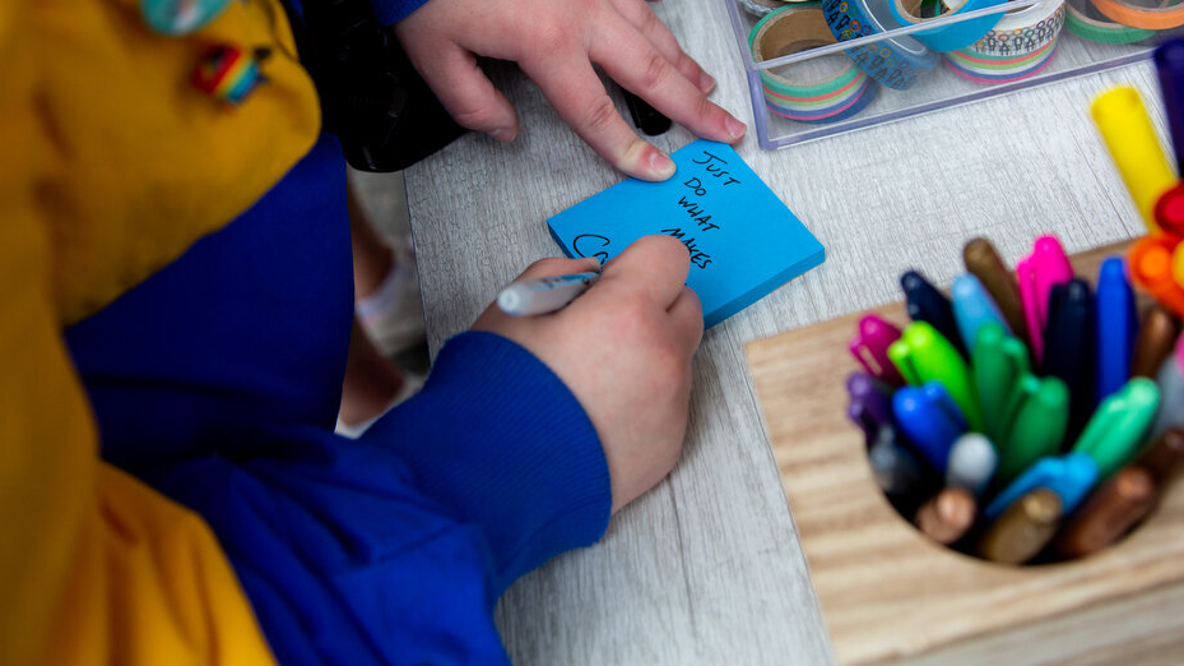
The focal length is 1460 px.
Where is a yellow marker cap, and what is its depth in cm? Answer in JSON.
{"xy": [1133, 149], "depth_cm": 37.7}
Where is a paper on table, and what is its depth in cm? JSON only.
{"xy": [704, 222], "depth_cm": 60.3}
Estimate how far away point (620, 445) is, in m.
0.512
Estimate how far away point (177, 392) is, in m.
0.521
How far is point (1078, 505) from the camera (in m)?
0.378
